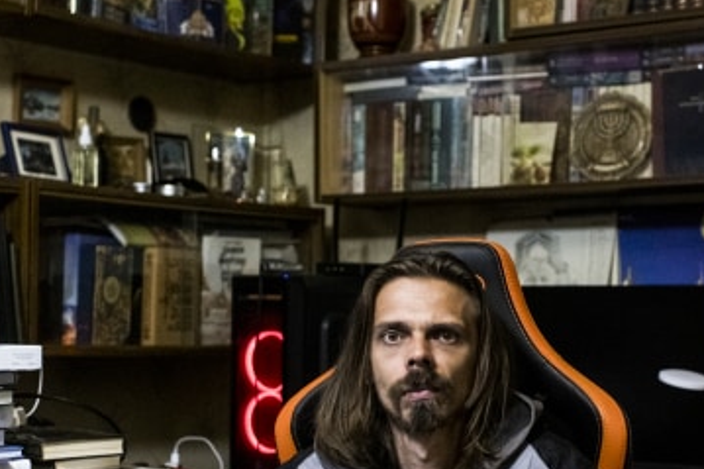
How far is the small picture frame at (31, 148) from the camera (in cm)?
341.7
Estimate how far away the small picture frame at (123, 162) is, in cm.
361.9
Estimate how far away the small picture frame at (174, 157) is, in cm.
379.1
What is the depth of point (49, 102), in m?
3.494
